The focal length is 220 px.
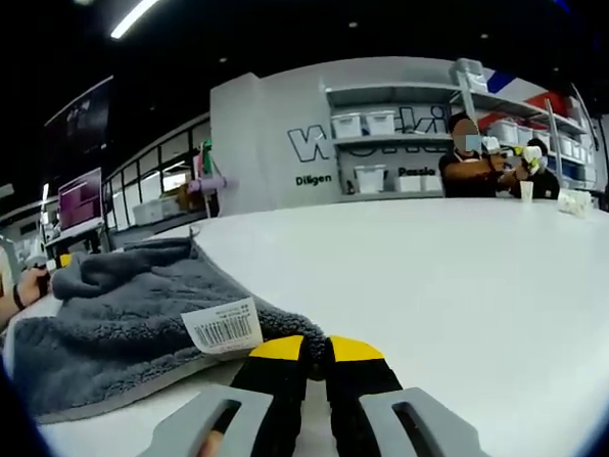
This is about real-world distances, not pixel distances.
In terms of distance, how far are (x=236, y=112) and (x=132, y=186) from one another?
4042mm

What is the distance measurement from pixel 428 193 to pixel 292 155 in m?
1.716

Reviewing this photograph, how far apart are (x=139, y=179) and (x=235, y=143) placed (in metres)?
3.600

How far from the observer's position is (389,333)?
5.52 inches

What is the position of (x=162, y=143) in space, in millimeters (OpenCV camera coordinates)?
(-3156, -1928, 3803)

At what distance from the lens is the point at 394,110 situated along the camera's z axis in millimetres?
2240

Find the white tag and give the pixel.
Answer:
(223, 328)

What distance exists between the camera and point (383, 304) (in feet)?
0.594

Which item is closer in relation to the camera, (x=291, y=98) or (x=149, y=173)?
(x=291, y=98)

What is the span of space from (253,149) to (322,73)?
4.656 feet

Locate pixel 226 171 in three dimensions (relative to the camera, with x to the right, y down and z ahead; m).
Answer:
(-1.078, -0.796, 2.783)

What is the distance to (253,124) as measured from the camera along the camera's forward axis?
8.482ft

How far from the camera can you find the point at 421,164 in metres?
2.312

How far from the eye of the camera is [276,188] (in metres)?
2.858

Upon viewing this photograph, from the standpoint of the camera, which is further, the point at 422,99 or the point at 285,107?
the point at 285,107

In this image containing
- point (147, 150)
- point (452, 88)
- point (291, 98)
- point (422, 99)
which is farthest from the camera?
point (147, 150)

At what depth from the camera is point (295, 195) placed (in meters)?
2.825

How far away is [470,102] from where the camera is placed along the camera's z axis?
1.417 meters
